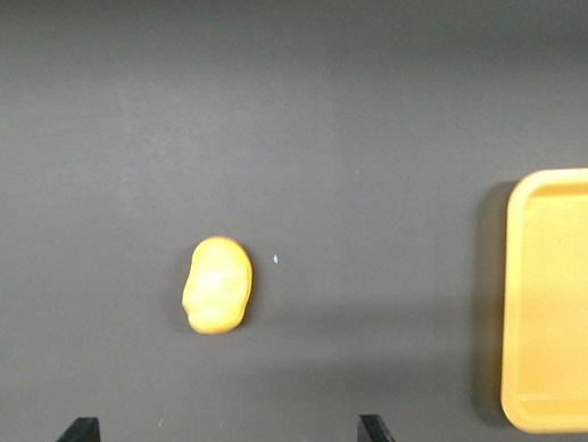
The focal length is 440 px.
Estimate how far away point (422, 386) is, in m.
0.476
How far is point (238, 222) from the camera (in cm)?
45.6
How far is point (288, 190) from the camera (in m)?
0.451
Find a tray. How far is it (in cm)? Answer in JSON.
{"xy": [562, 261], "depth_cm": 45.2}
